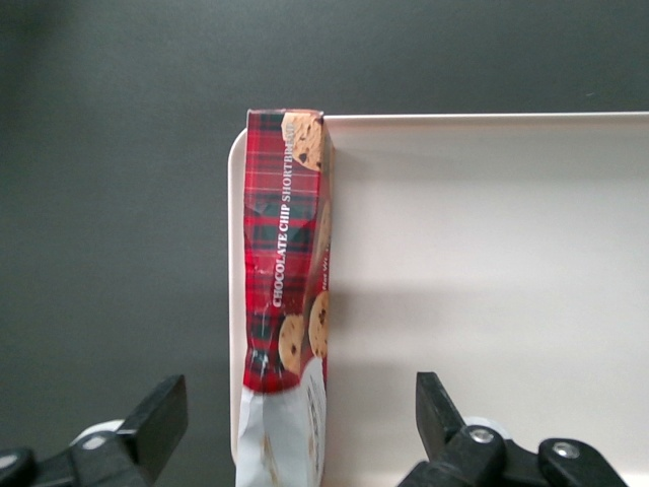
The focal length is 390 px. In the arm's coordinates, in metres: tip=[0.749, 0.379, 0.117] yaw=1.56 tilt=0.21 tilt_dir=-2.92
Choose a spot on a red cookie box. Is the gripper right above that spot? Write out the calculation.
Red cookie box: at (286, 295)
Going straight down, the gripper lands at: (311, 344)
Error right in the image: about -0.010 m
Error up in the image: about 0.031 m
Image right, in the arm's axes = (cos(yaw), sin(yaw)) = (cos(1.56), sin(1.56)) = (0.011, 1.000)
Image up, in the arm's axes = (-sin(yaw), cos(yaw)) = (-1.000, 0.011)
Move = error right * image right + error up * image up = -0.010 * (0.011, 1.000) + 0.031 * (-1.000, 0.011) = (-0.031, -0.010) m
Target = tip + move = (0.749, 0.379) + (-0.031, -0.010) = (0.718, 0.369) m
Distance to move = sqrt((-0.031)^2 + (-0.010)^2) = 0.033 m
Lined up (within 0.02 m)? 0.033 >= 0.02, so no
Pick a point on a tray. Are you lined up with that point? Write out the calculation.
Tray: at (487, 274)
Going straight down, the gripper lands at: (311, 344)
Error right in the image: about 0.121 m
Error up in the image: about 0.037 m
Image right, in the arm's axes = (cos(yaw), sin(yaw)) = (cos(1.56), sin(1.56)) = (0.011, 1.000)
Image up, in the arm's axes = (-sin(yaw), cos(yaw)) = (-1.000, 0.011)
Move = error right * image right + error up * image up = 0.121 * (0.011, 1.000) + 0.037 * (-1.000, 0.011) = (-0.036, 0.121) m
Target = tip + move = (0.749, 0.379) + (-0.036, 0.121) = (0.713, 0.500) m
Distance to move = sqrt((-0.036)^2 + 0.121^2) = 0.126 m
Lined up (within 0.02 m)? 0.126 >= 0.02, so no
